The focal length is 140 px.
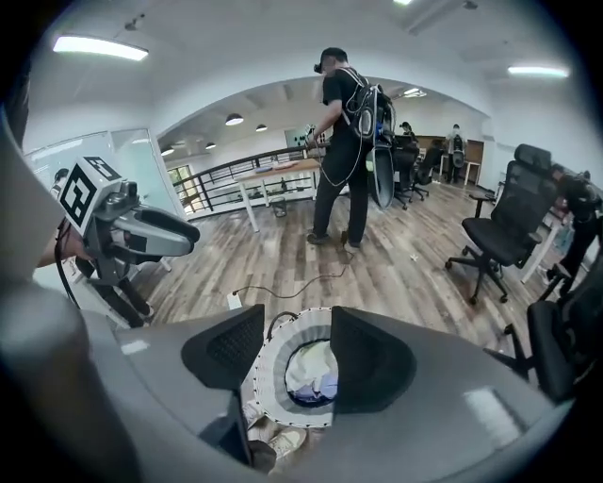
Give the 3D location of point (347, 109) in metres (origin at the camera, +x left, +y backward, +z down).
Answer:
(-0.317, -0.742, -0.862)

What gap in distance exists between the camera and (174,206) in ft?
8.372

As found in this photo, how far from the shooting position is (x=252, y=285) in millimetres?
1149

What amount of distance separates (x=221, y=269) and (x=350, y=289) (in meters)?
1.263

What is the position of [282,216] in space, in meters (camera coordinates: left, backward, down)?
(0.285, -2.213, -0.332)

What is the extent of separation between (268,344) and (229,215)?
2734 millimetres

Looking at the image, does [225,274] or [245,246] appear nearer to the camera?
[225,274]

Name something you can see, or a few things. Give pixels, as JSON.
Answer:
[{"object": "thin black cable", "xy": [302, 289]}]

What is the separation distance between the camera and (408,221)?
5.102 ft

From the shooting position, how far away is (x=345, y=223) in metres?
1.749

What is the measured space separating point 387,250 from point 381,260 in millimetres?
173

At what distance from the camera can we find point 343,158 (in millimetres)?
914

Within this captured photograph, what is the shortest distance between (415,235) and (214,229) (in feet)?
9.561

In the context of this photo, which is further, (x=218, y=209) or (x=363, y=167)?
(x=218, y=209)

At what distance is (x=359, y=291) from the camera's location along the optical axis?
3.085 feet

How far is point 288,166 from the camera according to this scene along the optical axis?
1.514m

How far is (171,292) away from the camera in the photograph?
114.6 cm
